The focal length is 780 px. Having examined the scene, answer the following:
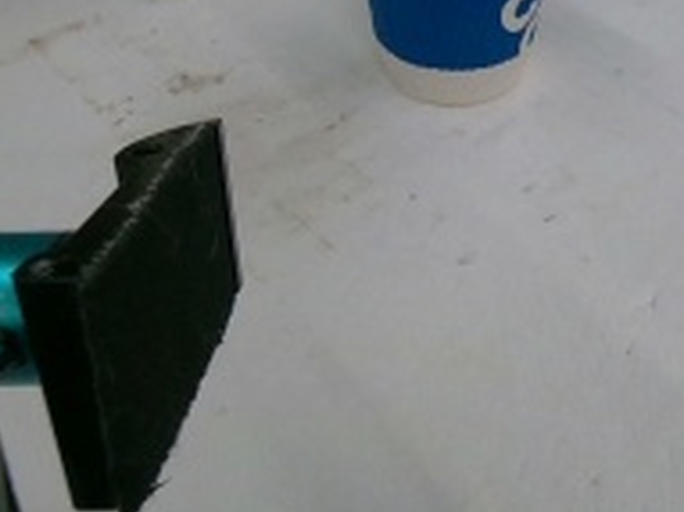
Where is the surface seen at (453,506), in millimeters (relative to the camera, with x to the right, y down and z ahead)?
(26, 58, 181)

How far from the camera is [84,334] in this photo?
0.07 m

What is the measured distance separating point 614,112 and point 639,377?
4.52 inches

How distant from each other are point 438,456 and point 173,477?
0.06m

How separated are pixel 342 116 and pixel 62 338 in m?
0.22

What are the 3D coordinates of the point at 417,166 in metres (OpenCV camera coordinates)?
(0.026, -0.030, 0.261)

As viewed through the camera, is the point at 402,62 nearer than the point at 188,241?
No

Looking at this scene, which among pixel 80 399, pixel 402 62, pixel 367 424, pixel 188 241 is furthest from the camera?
pixel 402 62

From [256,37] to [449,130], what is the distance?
0.10 m

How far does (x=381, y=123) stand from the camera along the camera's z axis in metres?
0.28

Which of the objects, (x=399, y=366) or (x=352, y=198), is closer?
(x=399, y=366)

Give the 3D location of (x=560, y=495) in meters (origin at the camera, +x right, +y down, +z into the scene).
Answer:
(0.052, 0.056, 0.180)

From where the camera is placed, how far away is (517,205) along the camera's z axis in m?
0.24

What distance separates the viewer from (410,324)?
0.22 metres

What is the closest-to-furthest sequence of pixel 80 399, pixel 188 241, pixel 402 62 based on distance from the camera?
pixel 80 399 → pixel 188 241 → pixel 402 62

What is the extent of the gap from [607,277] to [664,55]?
0.408ft

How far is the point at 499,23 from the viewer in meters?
0.25

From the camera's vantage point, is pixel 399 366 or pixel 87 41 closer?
pixel 399 366

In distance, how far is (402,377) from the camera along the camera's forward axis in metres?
0.21

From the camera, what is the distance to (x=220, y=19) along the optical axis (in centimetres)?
33.4

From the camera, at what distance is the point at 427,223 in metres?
0.24

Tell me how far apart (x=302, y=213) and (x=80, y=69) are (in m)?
0.12

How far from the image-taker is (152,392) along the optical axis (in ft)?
0.29
